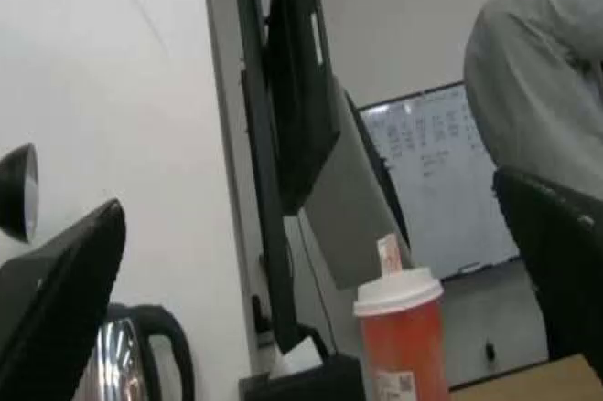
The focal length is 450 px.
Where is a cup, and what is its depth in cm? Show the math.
Position in the image: (399, 304)
Endpoints: (372, 373), (443, 368)
Span in pixels = √((443 − 372)² + (373 − 368)²) = 71 px
True span ≈ 6.6 cm
Depth = focal length × true span ÷ span in pixels = 450 × 6.6 ÷ 71 = 41.8 cm
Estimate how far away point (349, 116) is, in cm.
178.5
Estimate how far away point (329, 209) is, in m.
2.029
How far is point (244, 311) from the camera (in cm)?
88.1
